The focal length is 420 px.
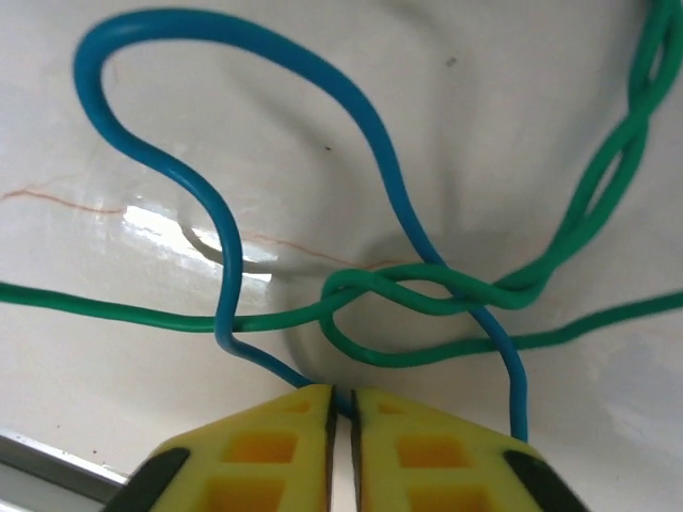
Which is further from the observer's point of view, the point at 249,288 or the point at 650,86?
the point at 249,288

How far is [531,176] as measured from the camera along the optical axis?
0.077m

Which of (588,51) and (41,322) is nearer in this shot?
(588,51)

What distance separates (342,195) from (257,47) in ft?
0.099

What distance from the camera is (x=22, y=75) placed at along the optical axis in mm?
82

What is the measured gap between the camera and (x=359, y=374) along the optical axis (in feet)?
0.308

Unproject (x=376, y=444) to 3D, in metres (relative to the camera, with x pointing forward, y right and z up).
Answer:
(0.067, 0.006, -0.030)

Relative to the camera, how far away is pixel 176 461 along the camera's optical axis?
0.062 meters

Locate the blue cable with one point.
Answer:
[226, 288]

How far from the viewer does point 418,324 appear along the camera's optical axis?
88 mm

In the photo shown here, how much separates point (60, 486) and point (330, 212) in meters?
0.105

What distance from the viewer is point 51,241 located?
0.092 meters

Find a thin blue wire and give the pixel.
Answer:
[374,117]

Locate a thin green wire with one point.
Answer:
(108, 305)

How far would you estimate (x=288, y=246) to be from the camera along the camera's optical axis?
0.086 metres

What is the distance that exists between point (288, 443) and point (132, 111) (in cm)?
6.9

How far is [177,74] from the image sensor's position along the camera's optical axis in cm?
7.9

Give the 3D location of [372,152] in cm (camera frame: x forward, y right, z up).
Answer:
(7.6, 0.6, 1.9)
